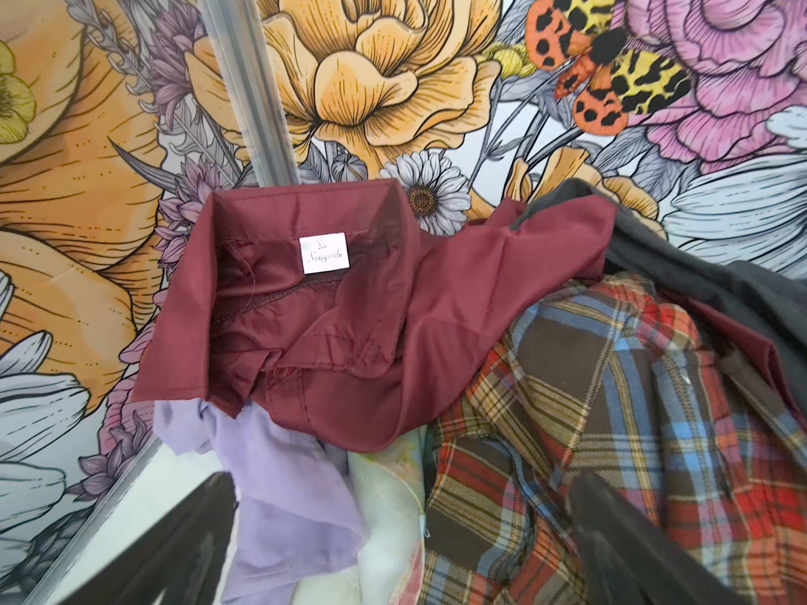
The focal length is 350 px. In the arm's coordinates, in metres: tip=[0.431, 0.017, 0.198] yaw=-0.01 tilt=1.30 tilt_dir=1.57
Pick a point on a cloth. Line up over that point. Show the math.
Cloth: at (356, 349)
Spot straight below the gripper: (412, 598)
Error right in the picture ~ -0.035 m
Error up in the picture ~ 0.123 m
Picture right, in the arm's axes = (cos(yaw), sin(yaw)) = (cos(-0.01), sin(-0.01)) = (1.000, -0.010)
Picture up, in the arm's axes = (-sin(yaw), cos(yaw)) = (0.010, 1.000)
Move = error right * picture right + error up * picture up = -0.035 * (1.000, -0.010) + 0.123 * (0.010, 1.000) = (-0.034, 0.123) m
New position = tip + move = (0.431, 0.017) + (-0.034, 0.123) = (0.397, 0.140) m
Distance to move = sqrt((-0.034)**2 + 0.123**2) = 0.128 m
Lined up already (within 0.02 m)? 0.128 >= 0.02, so no
